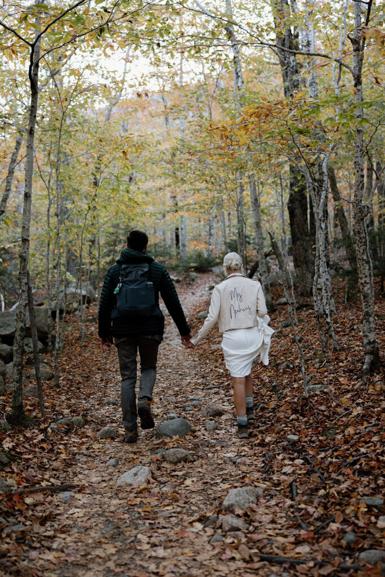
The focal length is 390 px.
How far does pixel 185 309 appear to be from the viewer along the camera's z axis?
53.5 feet

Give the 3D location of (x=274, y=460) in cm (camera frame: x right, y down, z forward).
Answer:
(82, 171, 393)

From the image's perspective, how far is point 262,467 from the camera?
3852mm

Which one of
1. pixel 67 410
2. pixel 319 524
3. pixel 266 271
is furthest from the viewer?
pixel 266 271

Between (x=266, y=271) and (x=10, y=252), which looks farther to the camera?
(x=10, y=252)

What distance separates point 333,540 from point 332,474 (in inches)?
35.1

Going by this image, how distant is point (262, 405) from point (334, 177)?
32.3ft

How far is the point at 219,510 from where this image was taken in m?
3.11

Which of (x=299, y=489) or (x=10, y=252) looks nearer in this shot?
(x=299, y=489)

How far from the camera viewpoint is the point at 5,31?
539 centimetres

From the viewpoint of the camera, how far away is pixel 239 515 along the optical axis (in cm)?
297

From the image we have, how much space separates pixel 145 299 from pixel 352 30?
364cm

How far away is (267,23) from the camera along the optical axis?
5.88 meters

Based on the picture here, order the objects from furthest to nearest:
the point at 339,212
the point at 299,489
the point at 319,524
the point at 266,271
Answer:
the point at 339,212, the point at 266,271, the point at 299,489, the point at 319,524

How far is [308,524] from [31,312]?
161 inches

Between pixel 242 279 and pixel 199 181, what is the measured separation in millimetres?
8966

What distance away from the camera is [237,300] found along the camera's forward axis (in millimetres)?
4840

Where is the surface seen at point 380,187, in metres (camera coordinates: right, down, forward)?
(6.51, -3.51, 13.65)

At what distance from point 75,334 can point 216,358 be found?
5.11 m

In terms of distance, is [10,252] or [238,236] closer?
[238,236]

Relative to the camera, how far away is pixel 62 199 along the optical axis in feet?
36.2

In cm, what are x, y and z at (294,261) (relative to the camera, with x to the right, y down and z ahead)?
(285, -75, 1098)

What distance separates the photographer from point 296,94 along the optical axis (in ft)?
19.6
